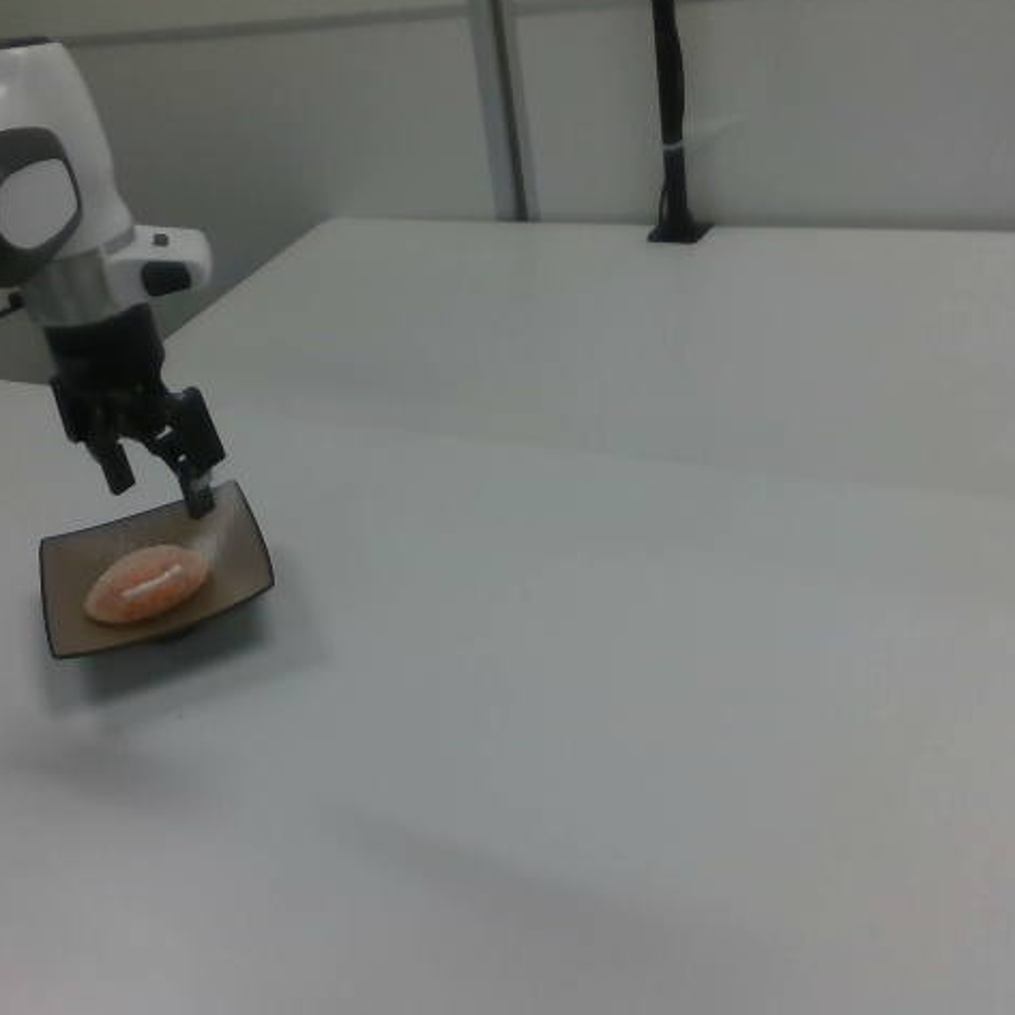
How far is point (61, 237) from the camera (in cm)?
80.5
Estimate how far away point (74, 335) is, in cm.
89.4
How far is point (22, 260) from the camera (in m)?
0.777
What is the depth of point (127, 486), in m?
1.028
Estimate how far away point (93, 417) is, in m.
0.964
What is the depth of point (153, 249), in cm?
87.6
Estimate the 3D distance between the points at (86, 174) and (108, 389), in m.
0.150
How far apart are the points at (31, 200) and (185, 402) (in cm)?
18.7
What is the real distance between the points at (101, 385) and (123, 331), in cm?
4.2
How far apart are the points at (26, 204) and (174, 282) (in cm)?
13.1
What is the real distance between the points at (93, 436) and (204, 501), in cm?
10.2
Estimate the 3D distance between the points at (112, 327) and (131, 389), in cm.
5.0
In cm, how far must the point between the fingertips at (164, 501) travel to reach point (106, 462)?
5.5
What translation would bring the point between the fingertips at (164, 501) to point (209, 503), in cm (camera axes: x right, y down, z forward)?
4.0, 0.2, -3.9
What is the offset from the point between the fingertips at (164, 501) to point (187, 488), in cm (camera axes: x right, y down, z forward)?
2.6, -0.9, -5.0
